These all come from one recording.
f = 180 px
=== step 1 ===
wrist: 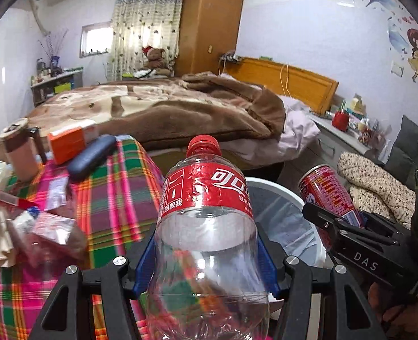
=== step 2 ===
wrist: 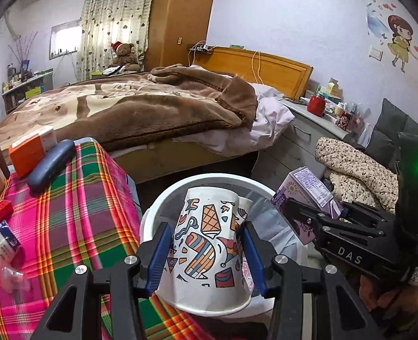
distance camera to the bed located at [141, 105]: 59.1 centimeters
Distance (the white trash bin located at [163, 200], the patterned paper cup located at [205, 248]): 16.7 centimeters
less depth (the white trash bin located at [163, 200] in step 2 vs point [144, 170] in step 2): the white trash bin located at [163, 200] in step 2
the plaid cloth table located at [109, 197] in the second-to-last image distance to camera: 25.7 centimeters
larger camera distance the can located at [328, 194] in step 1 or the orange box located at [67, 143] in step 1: the orange box
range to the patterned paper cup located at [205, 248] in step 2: 9.4 centimeters
